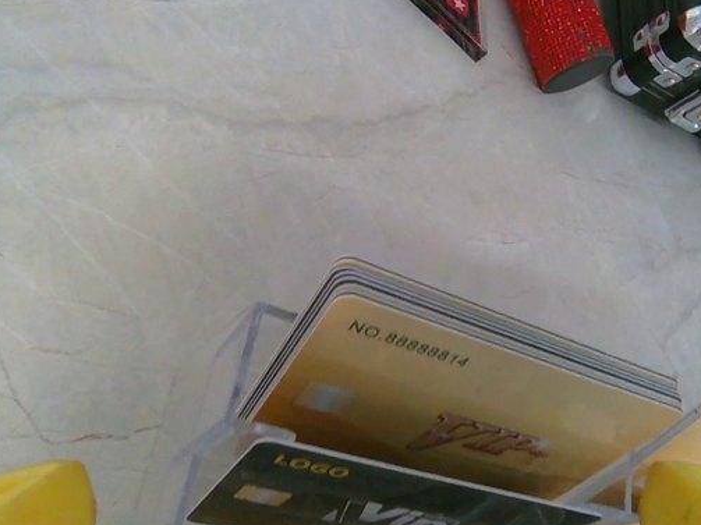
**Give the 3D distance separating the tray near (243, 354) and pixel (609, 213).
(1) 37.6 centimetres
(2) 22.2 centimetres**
(2)

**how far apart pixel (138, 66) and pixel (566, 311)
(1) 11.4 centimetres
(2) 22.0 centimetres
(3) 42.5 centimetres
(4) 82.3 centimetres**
(2)

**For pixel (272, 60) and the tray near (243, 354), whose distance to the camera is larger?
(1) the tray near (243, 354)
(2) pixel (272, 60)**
(2)

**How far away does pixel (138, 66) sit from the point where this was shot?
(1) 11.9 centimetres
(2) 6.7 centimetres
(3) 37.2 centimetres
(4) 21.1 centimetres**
(4)

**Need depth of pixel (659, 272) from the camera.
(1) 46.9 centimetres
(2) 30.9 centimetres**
(2)

